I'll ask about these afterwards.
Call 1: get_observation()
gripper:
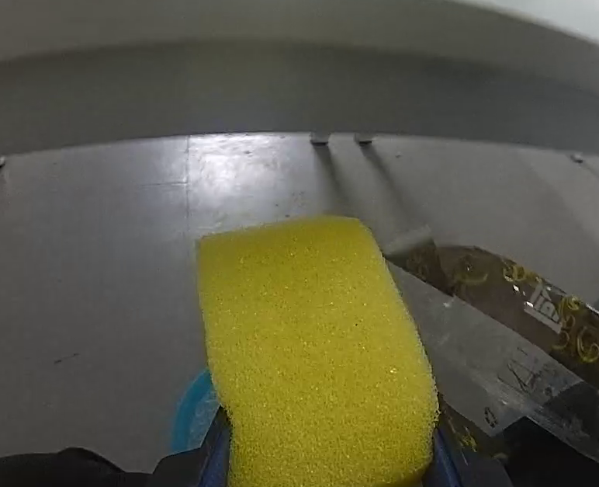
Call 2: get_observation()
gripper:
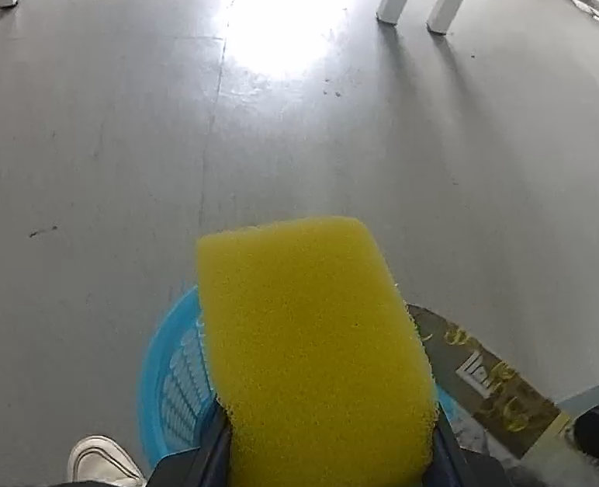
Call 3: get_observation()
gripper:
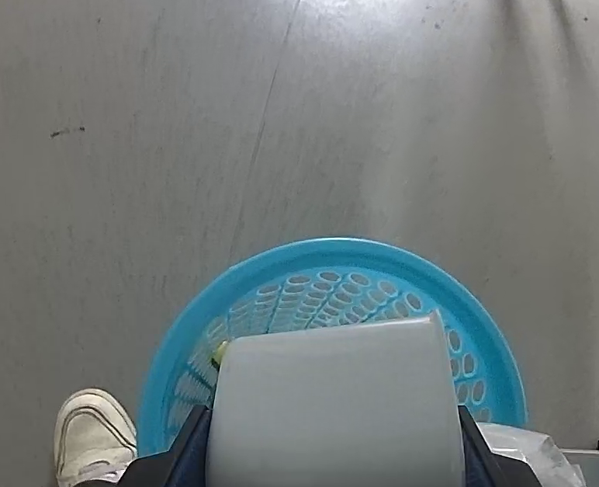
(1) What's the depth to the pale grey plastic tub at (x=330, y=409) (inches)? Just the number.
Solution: 3.9
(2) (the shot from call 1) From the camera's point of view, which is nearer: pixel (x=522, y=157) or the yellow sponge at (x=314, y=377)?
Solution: yellow sponge at (x=314, y=377)
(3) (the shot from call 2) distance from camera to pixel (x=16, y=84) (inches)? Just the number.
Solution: 31.5
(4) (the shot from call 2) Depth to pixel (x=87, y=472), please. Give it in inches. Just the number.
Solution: 17.5
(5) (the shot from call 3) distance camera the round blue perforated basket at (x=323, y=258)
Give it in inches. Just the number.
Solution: 12.4
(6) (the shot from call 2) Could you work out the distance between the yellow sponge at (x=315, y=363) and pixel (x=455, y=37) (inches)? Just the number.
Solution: 51.6
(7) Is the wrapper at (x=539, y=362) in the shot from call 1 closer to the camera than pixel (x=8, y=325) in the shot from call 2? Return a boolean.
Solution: true
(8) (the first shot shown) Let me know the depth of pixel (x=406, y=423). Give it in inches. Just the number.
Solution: 4.0
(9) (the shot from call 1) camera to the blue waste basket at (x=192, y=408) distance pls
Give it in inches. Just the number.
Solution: 20.4
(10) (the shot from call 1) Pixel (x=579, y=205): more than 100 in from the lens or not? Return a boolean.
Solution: false
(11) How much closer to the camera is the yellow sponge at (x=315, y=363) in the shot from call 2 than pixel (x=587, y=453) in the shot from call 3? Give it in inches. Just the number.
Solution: 11.8
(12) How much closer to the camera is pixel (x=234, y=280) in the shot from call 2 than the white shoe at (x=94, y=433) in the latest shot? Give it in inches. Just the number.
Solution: 10.5
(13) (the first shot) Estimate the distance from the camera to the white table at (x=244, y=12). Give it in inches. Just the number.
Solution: 4.8
